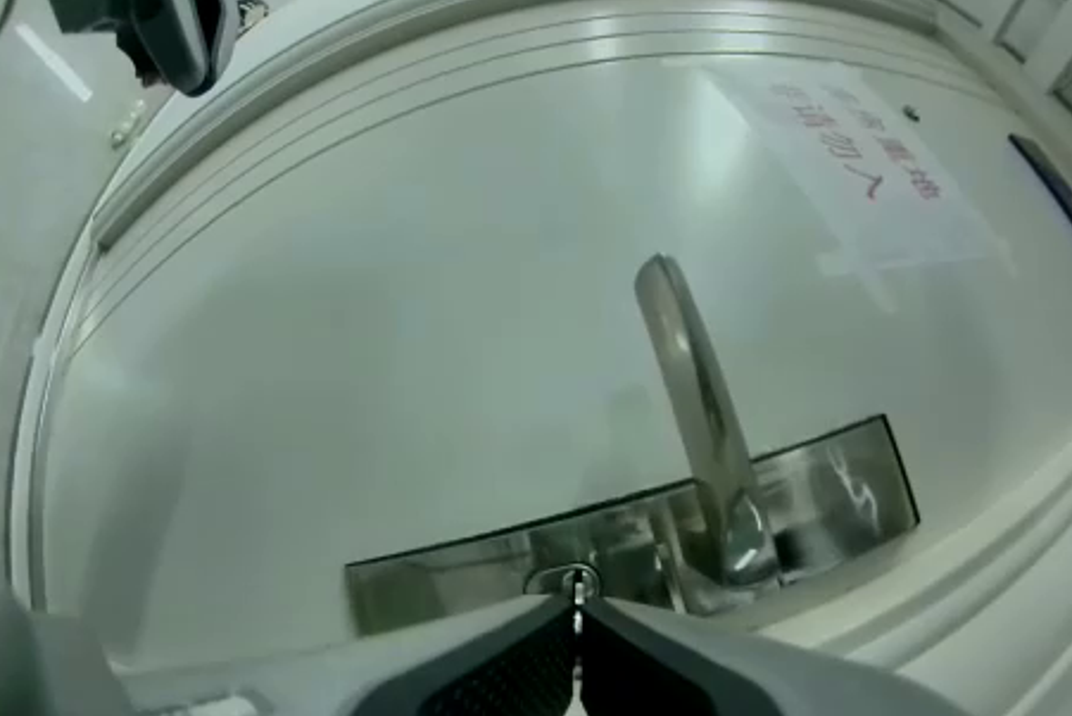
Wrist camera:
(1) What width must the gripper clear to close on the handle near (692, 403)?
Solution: roughly 2.2 centimetres
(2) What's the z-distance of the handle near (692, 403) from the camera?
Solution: Depth: 13.0 centimetres.
